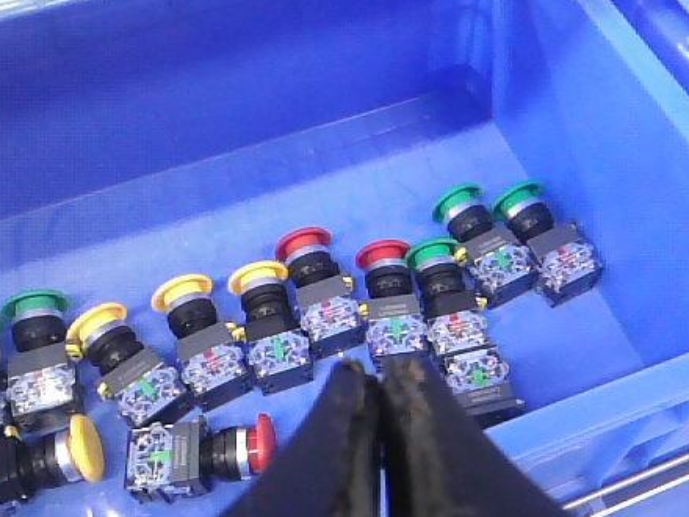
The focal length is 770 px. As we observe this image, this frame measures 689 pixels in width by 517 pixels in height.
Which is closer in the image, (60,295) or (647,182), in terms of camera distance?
(647,182)

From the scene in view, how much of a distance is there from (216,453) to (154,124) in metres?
0.22

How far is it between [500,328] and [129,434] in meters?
0.23

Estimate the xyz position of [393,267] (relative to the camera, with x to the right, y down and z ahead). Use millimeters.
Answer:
(30, 5, 472)

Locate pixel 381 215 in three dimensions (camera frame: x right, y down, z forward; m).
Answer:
(0.025, -0.030, 0.527)

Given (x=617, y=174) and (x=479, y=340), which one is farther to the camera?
(x=479, y=340)

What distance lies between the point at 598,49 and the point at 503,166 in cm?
15.4

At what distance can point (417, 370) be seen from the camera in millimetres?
111

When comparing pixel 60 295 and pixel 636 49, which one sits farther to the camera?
pixel 60 295

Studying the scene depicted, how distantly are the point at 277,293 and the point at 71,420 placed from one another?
133 mm

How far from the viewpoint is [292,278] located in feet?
1.58

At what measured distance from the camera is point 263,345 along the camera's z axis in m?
0.45

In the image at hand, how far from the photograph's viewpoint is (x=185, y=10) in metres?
0.45

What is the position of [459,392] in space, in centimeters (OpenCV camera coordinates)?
(6.4, 7.5, 42.8)

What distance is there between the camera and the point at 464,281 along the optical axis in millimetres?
484

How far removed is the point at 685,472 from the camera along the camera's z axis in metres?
0.42

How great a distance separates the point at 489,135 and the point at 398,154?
0.07 metres

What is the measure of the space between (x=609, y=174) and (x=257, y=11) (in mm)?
230

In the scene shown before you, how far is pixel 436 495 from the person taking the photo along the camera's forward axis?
0.08 m

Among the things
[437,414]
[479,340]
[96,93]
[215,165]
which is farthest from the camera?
[215,165]

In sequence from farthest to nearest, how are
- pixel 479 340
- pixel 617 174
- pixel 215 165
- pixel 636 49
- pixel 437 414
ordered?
pixel 215 165 > pixel 479 340 > pixel 617 174 > pixel 636 49 > pixel 437 414

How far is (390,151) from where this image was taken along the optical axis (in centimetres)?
55.5

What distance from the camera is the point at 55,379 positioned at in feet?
1.46
